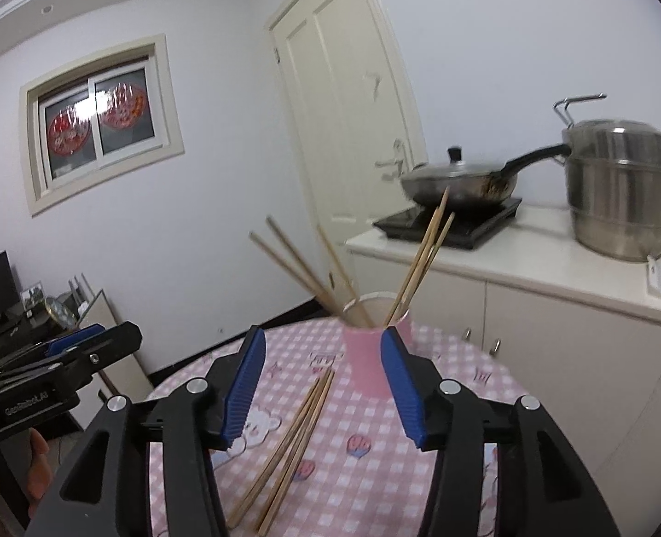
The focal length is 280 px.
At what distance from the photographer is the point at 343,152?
134.3 centimetres

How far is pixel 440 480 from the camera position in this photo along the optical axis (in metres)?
0.047

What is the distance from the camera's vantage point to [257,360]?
0.106 m

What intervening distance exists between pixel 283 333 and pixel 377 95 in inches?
39.69

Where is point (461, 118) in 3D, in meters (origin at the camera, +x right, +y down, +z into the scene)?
(0.436, -0.492, 0.775)

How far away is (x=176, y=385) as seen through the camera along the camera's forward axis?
1.340ft

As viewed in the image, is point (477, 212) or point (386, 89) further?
point (386, 89)

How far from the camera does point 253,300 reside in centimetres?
174.8

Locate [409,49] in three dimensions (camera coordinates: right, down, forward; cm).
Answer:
(29.6, -79.4, 78.4)

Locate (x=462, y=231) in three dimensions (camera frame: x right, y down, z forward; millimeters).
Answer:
(256, -70, 507)

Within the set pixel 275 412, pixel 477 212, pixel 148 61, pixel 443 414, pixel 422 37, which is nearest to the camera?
pixel 443 414

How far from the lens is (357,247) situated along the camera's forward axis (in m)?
0.705

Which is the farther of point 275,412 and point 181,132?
point 181,132

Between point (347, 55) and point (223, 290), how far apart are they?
4.733ft

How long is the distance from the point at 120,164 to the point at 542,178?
187.9 cm

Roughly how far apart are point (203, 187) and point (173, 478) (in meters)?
1.652

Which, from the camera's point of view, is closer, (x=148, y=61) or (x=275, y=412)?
(x=275, y=412)

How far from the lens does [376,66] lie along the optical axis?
0.933 metres

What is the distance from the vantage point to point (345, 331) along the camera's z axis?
0.301m

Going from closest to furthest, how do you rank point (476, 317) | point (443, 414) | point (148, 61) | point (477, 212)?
point (443, 414) → point (476, 317) → point (477, 212) → point (148, 61)

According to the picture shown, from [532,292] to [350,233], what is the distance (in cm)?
124.9

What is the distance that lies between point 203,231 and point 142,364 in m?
0.917

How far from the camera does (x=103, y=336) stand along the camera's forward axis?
4.62 inches
